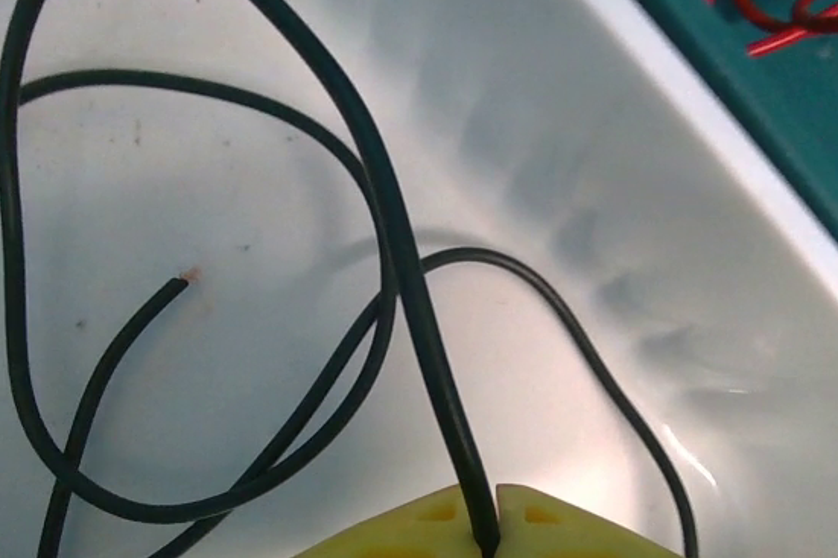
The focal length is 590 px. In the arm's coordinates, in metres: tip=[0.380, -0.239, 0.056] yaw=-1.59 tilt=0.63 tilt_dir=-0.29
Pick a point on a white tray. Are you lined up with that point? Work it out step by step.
White tray: at (554, 136)
Spot straight below the gripper: (456, 479)
Gap right in the image ≈ 0.012 m
Gap up in the image ≈ 0.065 m
Image right, in the arm's axes = (cos(yaw), sin(yaw)) = (cos(-1.59), sin(-1.59)) = (-0.019, -1.000)
Image up, in the arm's axes = (-sin(yaw), cos(yaw)) = (1.000, -0.019)
Move = gap right × image right + gap up × image up = 0.012 × (-0.019, -1.000) + 0.065 × (1.000, -0.019) = (0.065, -0.013) m
Goal = tip + move = (0.380, -0.239) + (0.065, -0.013) = (0.445, -0.252) m
Distance to move = √(0.065² + (-0.013)²) = 0.066 m
Lined up (within 0.02 m)? 0.066 ≥ 0.02, so no
